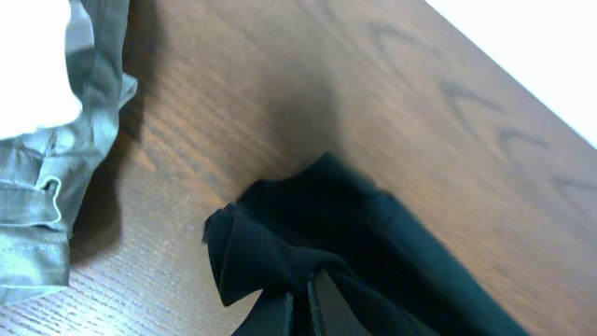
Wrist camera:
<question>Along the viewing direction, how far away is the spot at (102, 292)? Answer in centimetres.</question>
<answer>The camera is 19.5 centimetres from the spot at (102, 292).</answer>
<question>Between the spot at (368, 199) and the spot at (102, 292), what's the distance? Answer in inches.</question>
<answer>About 8.4 inches.</answer>
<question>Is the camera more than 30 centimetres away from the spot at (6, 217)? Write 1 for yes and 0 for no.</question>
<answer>0</answer>
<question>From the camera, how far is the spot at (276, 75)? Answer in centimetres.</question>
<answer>Close to 27.6 centimetres.</answer>
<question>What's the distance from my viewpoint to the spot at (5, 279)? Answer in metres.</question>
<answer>Maybe 0.140 metres.</answer>
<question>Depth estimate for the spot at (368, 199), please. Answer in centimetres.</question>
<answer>Around 27.3 centimetres.</answer>
